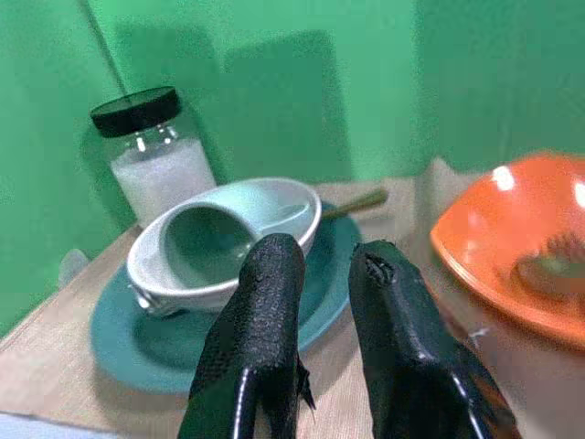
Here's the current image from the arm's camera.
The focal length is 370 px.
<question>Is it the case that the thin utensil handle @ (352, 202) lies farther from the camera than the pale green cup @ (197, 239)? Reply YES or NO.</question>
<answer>YES.</answer>
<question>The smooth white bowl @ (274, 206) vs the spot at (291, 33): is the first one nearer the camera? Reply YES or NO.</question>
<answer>YES.</answer>
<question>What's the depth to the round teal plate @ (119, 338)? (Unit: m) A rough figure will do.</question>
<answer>0.28 meters.</answer>
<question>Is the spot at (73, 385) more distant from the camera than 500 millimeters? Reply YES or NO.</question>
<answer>NO.</answer>
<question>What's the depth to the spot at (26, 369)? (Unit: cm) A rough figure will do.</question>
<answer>30 centimeters.</answer>
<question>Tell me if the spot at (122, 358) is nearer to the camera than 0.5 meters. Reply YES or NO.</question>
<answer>YES.</answer>
